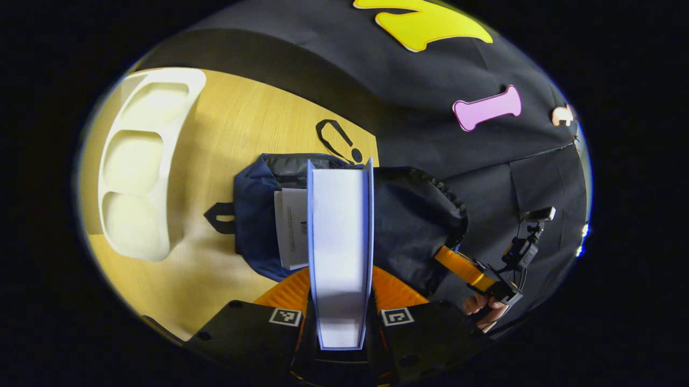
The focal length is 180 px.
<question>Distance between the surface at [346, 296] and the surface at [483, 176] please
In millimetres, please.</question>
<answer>The actual distance between the surface at [346, 296] and the surface at [483, 176] is close to 714 mm.</answer>
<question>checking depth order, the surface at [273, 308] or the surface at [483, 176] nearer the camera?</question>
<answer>Of the surface at [273, 308] and the surface at [483, 176], the one in front from the camera's view is the surface at [273, 308].</answer>
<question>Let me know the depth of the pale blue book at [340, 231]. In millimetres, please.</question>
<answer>Relative to the camera, the pale blue book at [340, 231] sits at a depth of 108 mm.</answer>
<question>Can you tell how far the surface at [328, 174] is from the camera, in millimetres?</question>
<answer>The range from the camera to the surface at [328, 174] is 112 mm.</answer>
